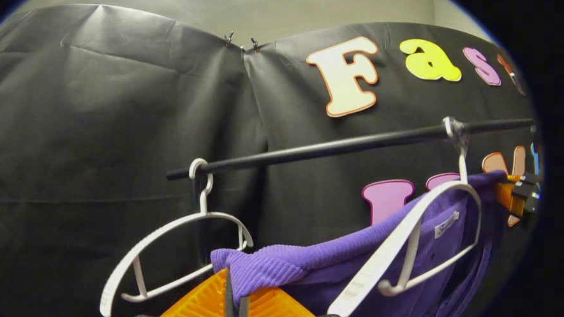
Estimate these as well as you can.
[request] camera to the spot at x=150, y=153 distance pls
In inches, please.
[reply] about 13.2 inches
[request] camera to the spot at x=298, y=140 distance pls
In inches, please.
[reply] about 25.7 inches
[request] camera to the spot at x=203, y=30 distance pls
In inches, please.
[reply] about 25.1 inches
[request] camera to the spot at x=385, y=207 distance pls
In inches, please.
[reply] about 20.2 inches
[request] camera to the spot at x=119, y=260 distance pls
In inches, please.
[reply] about 8.7 inches
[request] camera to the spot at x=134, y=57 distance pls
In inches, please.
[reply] about 13.8 inches
